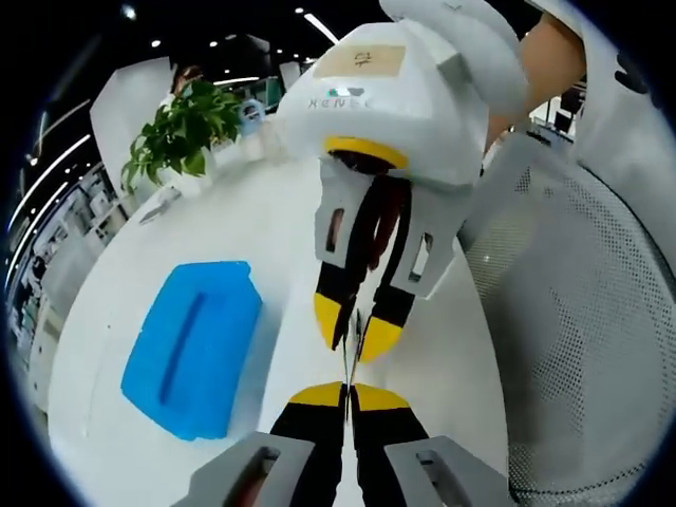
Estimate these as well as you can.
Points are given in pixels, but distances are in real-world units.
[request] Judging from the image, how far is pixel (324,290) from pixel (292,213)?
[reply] Approx. 23.8 centimeters.
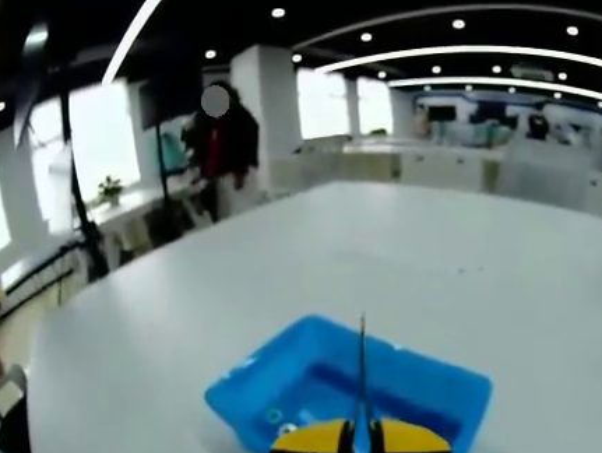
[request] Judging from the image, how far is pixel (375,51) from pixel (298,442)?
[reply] Approx. 520.0 centimeters.
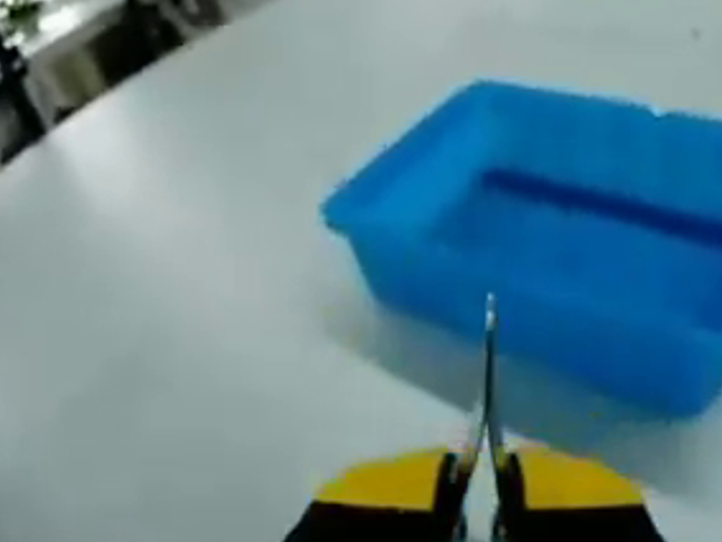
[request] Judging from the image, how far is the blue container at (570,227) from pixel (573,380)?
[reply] Approx. 8.6 centimeters.
